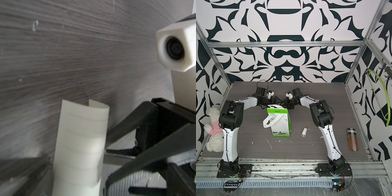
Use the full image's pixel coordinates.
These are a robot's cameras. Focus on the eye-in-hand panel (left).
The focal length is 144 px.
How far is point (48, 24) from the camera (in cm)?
8.3
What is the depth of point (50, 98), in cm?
9.1
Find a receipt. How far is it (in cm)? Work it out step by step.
Pixel: (79, 162)
Endpoints: (53, 159), (102, 166)
Span in the image = √((102 − 53)² + (166 − 159)²) = 49 px
Real span ≈ 3.4 cm
Distance from the camera = focal length × real span / span in the image = 144 × 3.4 / 49 = 10.0 cm
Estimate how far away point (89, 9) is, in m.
0.109
